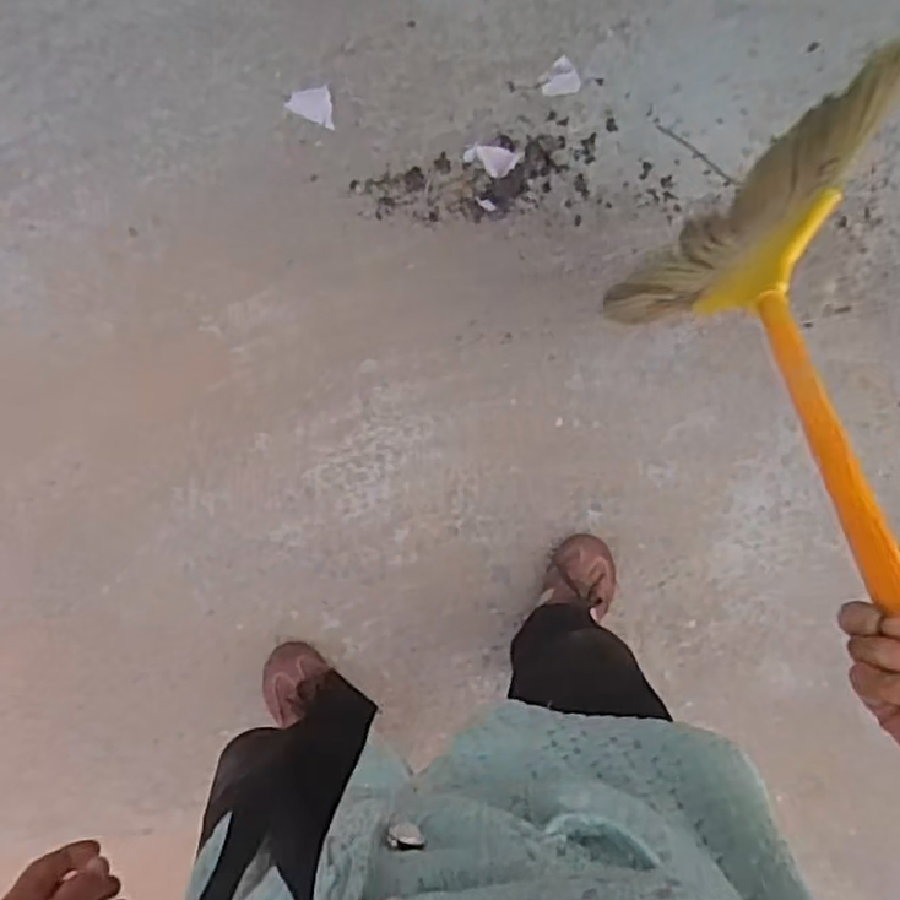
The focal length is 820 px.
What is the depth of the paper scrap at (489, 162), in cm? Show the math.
Edge pixels: (465, 151), (514, 168)
Real size ≈ 7.4 cm
Size in pixels = √((514 − 465)² + (168 − 151)²) = 52 px
Depth = focal length × real size / size in pixels = 820 × 7.4 / 52 = 116.7 cm
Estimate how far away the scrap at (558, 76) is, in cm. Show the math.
Edge pixels: (561, 55), (561, 96)
Real size ≈ 5.7 cm
Size in pixels = 96 − 55 = 41 px
Depth = focal length × real size / size in pixels = 820 × 5.7 / 41 = 114.0 cm
